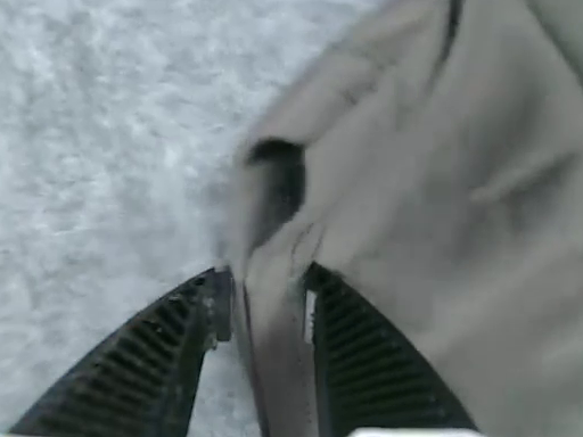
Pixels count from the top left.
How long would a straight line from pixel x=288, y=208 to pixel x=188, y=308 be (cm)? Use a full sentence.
distance from pixel x=288, y=208 to pixel x=188, y=308 is roughly 3.7 cm
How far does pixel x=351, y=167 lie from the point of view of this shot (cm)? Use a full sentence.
In this image, the depth of pixel x=351, y=167 is roughly 13.2 cm.
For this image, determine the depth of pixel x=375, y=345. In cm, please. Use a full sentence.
Seen from the camera, pixel x=375, y=345 lies at a depth of 10.3 cm.
